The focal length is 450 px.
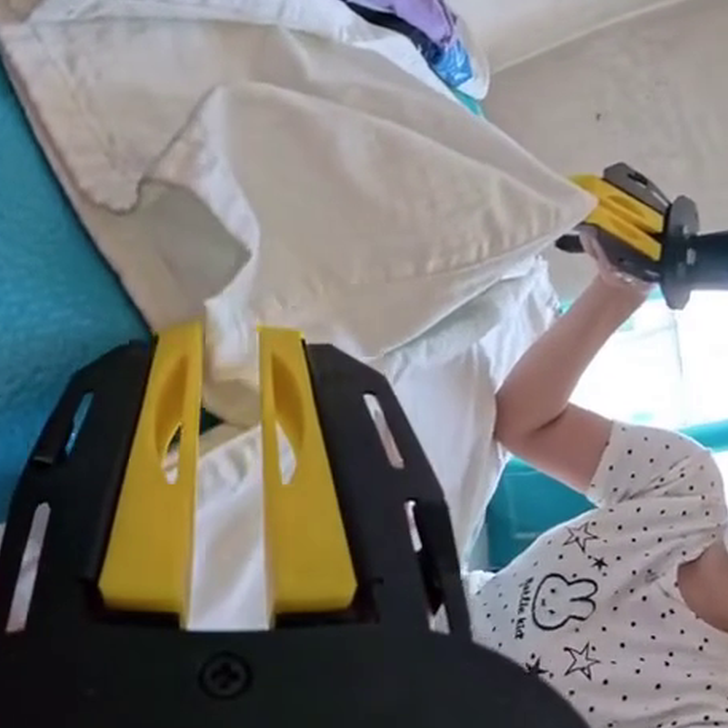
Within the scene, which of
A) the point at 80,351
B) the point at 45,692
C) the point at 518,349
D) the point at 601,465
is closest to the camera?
the point at 45,692

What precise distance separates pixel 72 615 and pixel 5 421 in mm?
146

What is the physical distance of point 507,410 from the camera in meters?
0.655

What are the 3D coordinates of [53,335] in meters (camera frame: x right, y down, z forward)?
(-0.141, -0.011, 0.171)

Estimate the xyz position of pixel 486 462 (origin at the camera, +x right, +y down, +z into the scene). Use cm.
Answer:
(17.6, 13.7, 62.9)

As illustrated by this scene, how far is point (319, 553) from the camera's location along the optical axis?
0.071 metres

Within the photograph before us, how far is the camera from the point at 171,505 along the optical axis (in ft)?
0.233

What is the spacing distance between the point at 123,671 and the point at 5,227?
202 millimetres

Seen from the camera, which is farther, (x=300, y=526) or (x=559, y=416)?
(x=559, y=416)

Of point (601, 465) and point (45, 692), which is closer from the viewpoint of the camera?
point (45, 692)

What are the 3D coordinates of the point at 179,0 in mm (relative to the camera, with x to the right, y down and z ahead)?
(-110, -246, 222)

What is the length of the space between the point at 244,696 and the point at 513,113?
2711 millimetres

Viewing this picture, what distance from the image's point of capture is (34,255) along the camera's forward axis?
16.6 cm

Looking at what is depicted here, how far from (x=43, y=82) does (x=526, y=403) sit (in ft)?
2.133

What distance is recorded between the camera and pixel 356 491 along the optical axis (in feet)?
0.268

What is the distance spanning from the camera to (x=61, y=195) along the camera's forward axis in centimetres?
18.0

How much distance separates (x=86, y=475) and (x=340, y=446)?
4.9 centimetres

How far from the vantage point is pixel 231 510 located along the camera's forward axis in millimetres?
210

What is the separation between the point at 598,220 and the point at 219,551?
0.413 metres

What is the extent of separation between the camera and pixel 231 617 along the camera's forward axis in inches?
8.59

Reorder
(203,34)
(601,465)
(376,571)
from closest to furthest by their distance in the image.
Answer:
(376,571) → (203,34) → (601,465)

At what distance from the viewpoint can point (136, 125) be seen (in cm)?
21.9
